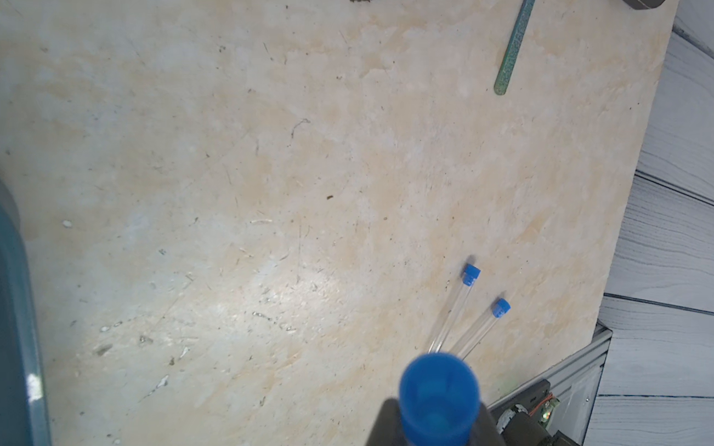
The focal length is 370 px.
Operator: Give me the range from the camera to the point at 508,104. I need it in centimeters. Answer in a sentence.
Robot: Measured from the camera, the point at 508,104 is 34.8 cm away.
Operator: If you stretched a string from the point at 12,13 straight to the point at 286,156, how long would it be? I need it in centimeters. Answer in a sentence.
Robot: The point at 286,156 lies at a distance from the point at 12,13 of about 13.7 cm.
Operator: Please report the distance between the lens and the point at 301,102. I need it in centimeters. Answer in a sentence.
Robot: The point at 301,102 sits 25.9 cm from the camera.
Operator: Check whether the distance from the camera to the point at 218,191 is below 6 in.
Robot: no
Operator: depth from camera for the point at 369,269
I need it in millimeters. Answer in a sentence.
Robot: The camera sees the point at 369,269 at a depth of 333 mm.
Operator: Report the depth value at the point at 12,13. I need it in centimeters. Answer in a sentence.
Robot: The distance between the lens and the point at 12,13 is 19.1 cm.
